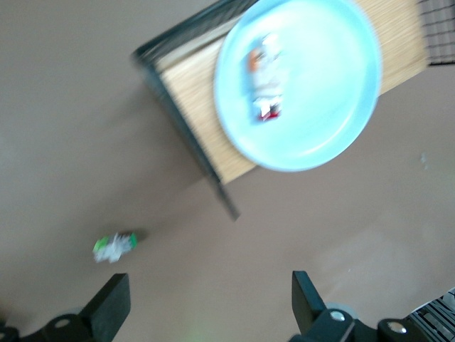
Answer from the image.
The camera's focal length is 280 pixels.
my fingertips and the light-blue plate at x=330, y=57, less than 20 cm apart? No
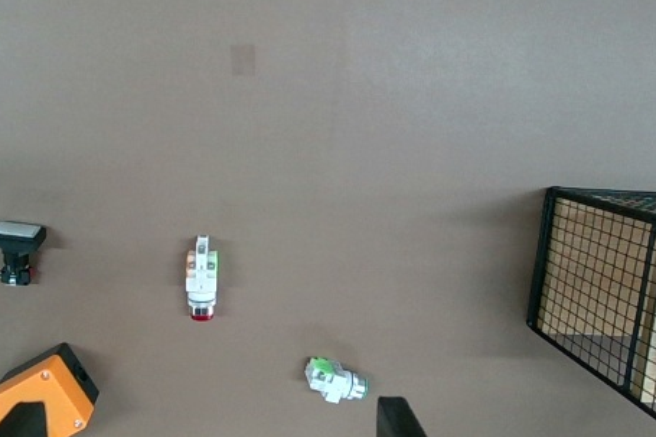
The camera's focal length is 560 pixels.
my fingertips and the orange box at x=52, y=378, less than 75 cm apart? Yes
